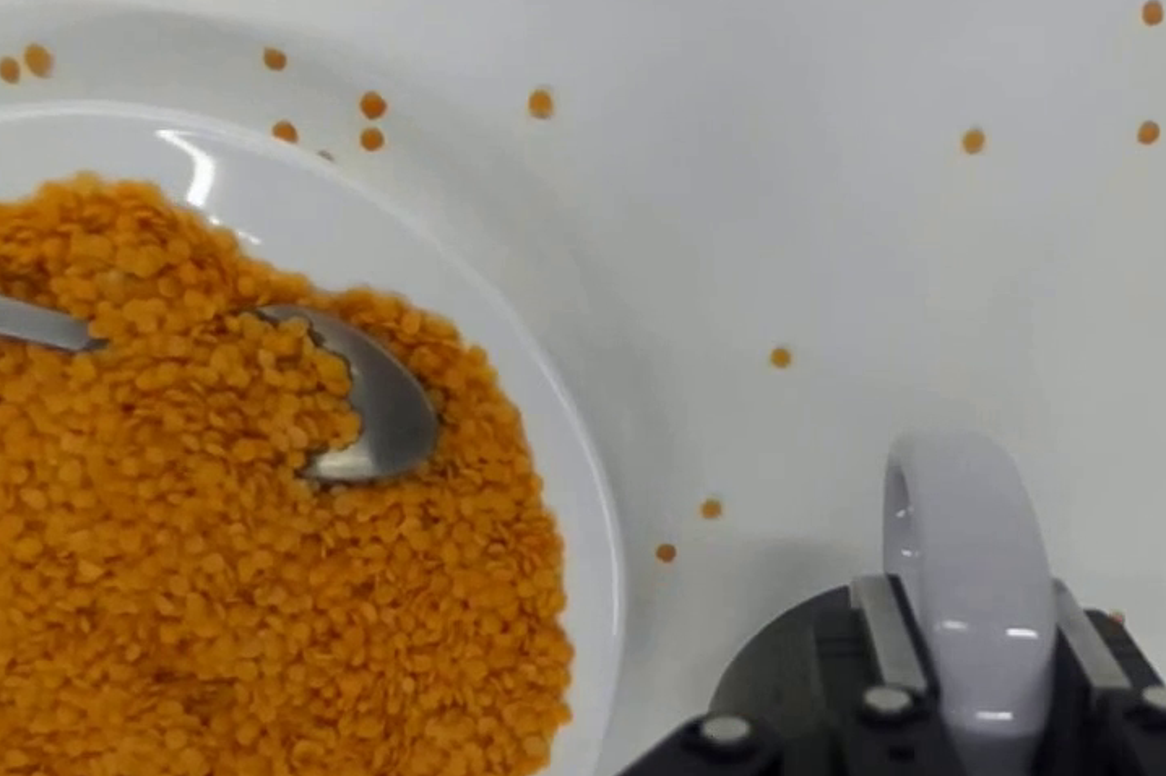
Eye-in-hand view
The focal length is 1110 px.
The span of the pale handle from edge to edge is 2 cm.
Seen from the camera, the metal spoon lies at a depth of 22 cm.
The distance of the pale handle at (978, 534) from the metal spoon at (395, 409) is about 12 cm.
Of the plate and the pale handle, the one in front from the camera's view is the pale handle.
